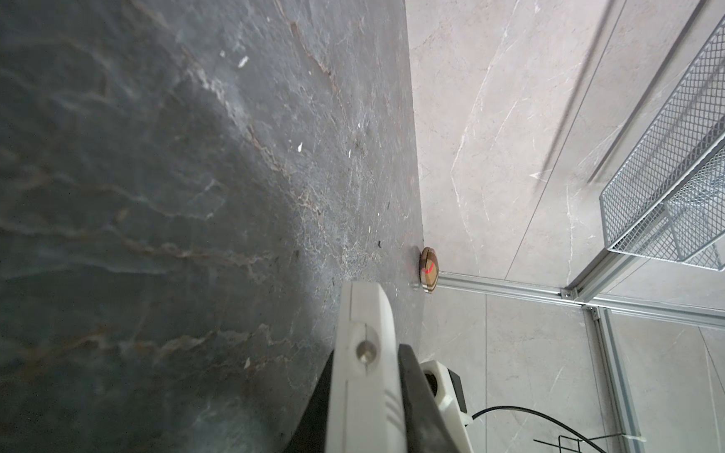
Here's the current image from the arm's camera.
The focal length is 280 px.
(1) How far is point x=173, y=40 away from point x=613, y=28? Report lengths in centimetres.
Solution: 42.1 cm or so.
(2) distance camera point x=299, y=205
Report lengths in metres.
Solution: 0.124 m, roughly.
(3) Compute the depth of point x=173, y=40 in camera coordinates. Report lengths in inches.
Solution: It's roughly 2.5 in from the lens.
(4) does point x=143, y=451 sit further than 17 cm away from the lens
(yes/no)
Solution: No
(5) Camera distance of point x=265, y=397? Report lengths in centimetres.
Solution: About 11.5 cm.
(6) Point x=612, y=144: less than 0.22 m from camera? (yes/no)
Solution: No
